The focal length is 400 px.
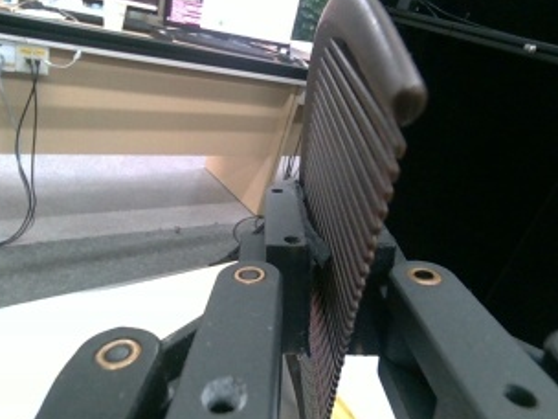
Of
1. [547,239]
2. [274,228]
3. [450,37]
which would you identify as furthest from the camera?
[450,37]

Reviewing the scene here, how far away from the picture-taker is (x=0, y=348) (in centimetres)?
31.4

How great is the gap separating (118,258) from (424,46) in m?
1.26

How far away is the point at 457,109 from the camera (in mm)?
1167

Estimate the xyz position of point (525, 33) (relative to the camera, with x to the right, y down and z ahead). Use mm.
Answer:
(638, -454, 1033)

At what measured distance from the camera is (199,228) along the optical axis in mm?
1756

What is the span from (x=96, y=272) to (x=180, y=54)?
79.5 cm

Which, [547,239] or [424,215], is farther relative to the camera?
[424,215]

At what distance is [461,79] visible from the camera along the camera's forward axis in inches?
45.09

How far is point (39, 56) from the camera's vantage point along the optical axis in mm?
1135

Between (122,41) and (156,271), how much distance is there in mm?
815

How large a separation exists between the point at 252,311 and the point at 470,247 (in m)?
1.26

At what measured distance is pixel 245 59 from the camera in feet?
3.81

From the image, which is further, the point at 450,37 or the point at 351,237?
the point at 450,37

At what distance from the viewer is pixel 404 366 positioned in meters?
0.08

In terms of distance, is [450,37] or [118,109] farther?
[118,109]

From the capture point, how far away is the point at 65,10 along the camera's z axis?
127.0 cm

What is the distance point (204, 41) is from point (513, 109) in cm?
110.0

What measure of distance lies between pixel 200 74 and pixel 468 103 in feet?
3.00

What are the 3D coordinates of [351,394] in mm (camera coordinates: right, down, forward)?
(64, 164, 353)

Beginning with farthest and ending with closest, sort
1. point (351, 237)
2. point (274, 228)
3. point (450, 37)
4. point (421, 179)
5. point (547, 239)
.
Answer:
point (421, 179) → point (450, 37) → point (547, 239) → point (274, 228) → point (351, 237)

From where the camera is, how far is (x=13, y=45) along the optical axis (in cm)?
108.8

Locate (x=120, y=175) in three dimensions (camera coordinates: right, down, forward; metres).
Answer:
(-0.803, -0.172, 1.989)
